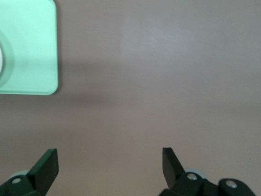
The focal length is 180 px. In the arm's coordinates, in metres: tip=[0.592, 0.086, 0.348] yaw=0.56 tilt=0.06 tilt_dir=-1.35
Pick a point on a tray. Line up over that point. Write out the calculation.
Tray: pixel (29, 43)
Where the gripper would land: (119, 85)
Error right in the picture ≈ -0.245 m
Error up in the picture ≈ 0.119 m
Picture right, in the arm's axes = (cos(yaw), sin(yaw)) = (cos(0.56), sin(0.56)) = (0.847, 0.531)
Picture up, in the arm's axes = (-sin(yaw), cos(yaw)) = (-0.531, 0.847)
Move = error right × picture right + error up × picture up = -0.245 × (0.847, 0.531) + 0.119 × (-0.531, 0.847) = (-0.271, -0.029) m
New position = tip + move = (0.592, 0.086) + (-0.271, -0.029) = (0.321, 0.057) m
Distance to move = √((-0.271)² + (-0.029)²) = 0.273 m
Lined up to begin with (within 0.02 m)? 0.273 ≥ 0.02, so no
